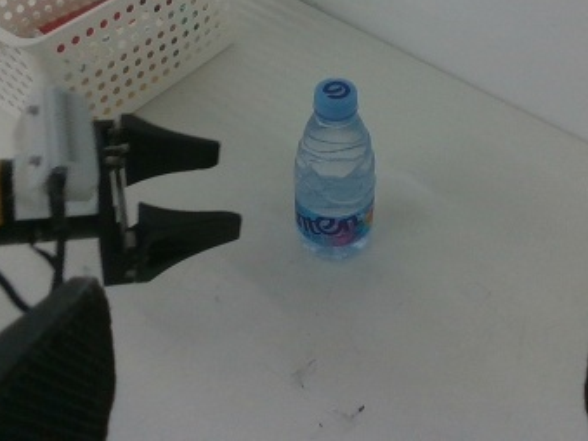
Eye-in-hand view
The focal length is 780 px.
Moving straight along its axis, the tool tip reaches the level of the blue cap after 42 cm.
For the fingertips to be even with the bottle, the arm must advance 42 cm.
